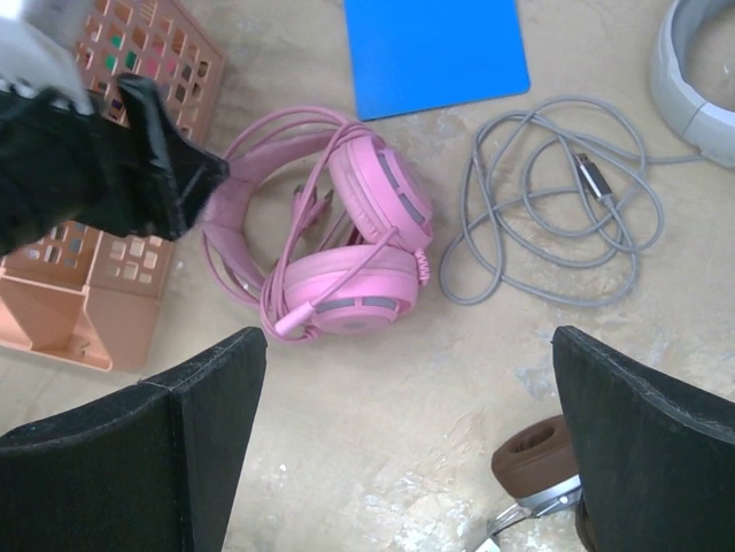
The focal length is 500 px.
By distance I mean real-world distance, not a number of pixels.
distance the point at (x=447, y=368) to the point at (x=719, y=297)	23.0 cm
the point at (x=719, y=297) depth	37.8 cm
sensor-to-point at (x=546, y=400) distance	39.7 cm
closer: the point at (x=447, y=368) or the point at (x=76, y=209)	the point at (x=76, y=209)
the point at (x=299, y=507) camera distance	43.0 cm
